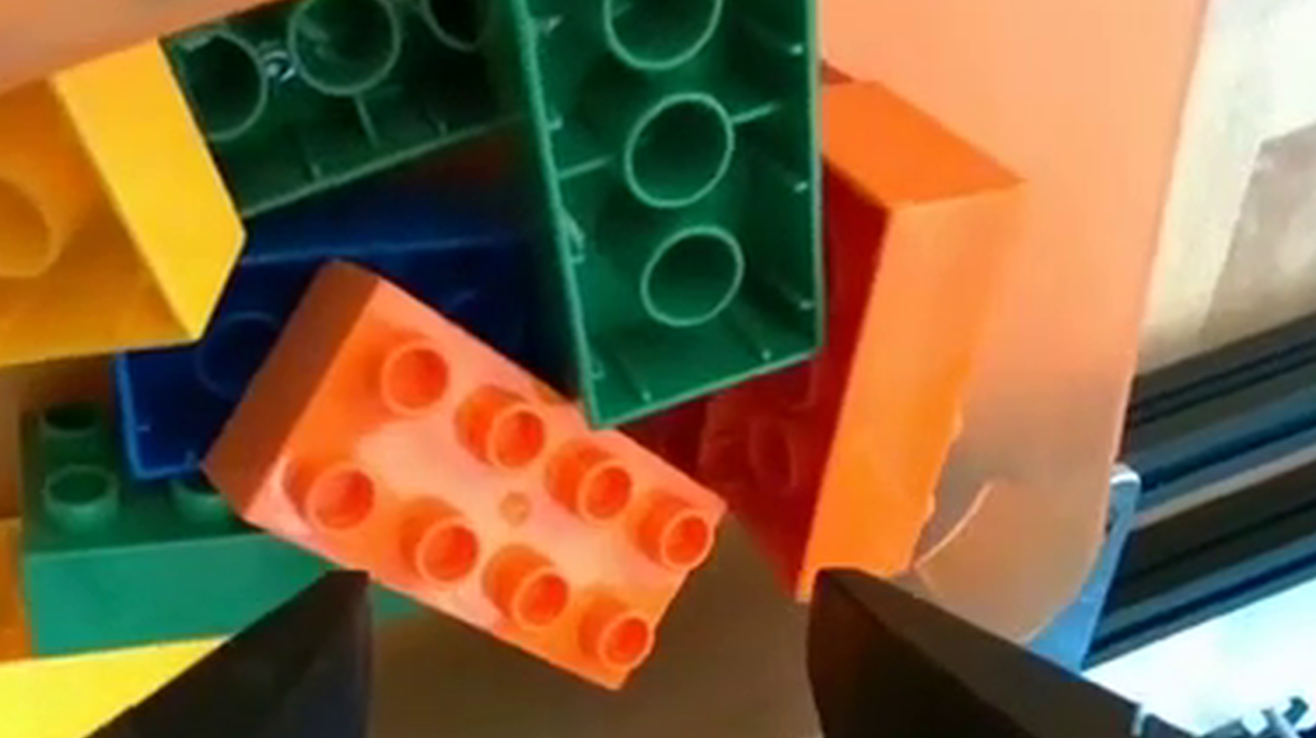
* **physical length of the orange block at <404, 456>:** 0.063 m
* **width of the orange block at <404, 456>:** 0.030 m
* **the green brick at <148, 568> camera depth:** 0.148 m
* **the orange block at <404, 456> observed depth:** 0.137 m
